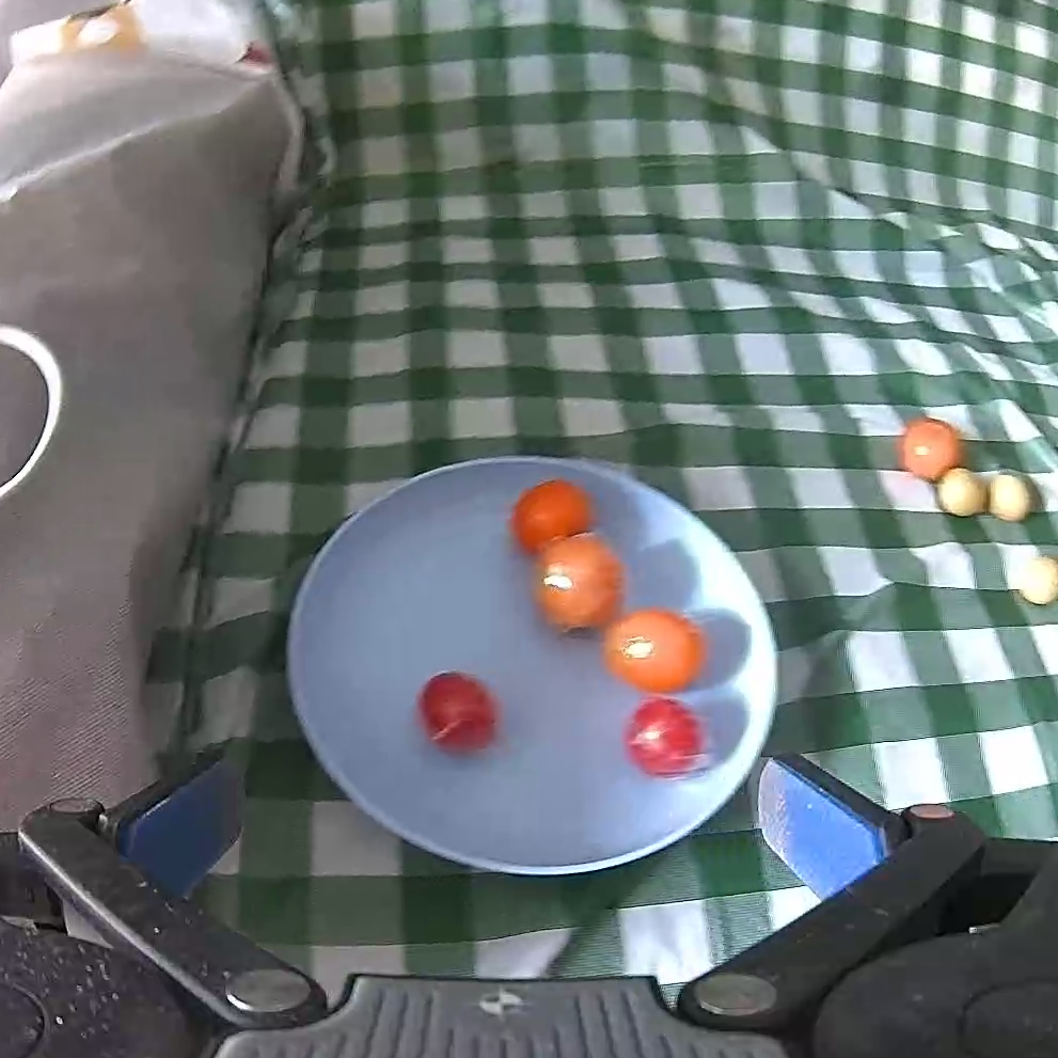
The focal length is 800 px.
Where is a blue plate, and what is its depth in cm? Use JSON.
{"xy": [420, 589], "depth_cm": 33.9}
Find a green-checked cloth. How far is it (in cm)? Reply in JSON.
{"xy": [710, 170], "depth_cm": 54.2}
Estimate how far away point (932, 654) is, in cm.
34.1
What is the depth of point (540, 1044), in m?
0.053
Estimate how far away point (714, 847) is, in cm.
28.7
